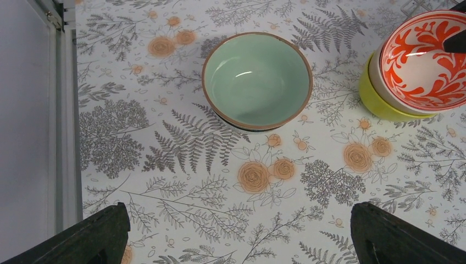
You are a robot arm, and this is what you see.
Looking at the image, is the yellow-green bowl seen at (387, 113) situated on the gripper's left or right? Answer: right
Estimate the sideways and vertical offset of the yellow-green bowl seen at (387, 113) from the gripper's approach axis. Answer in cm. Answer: right 19.7 centimetres, then down 3.8 centimetres
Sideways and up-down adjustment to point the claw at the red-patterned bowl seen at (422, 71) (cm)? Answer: right 24.9 centimetres, then up 1.1 centimetres
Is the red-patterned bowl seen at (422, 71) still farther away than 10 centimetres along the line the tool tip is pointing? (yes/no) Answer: yes
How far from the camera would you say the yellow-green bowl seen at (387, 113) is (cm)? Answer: approx. 31.0 centimetres
